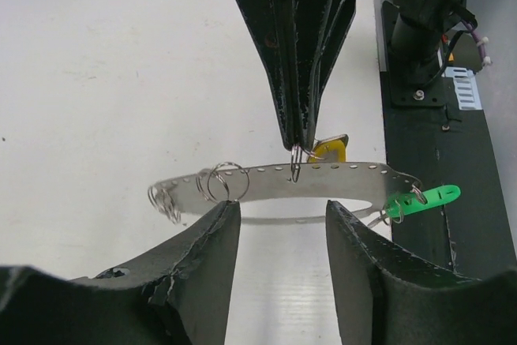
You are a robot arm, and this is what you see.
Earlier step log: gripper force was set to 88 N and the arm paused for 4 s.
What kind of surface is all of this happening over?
A plain white surface
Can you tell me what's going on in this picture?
A black pointed tool or gripper reaches down from the top to a curved, perforated metal piece with small wire rings or hooks on it. Two dark gripper fingers come in from the bottom edge, and a black strip with a mounted machine part runs down the right side. A green piece and a yellow piece can also be seen near the metal.
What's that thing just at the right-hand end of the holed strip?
A bright green handle-like piece
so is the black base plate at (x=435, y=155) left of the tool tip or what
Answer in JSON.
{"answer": false}
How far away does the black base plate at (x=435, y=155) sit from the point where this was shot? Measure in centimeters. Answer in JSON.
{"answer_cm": 41.7}
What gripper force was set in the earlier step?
The gripper force was set to 88 N.
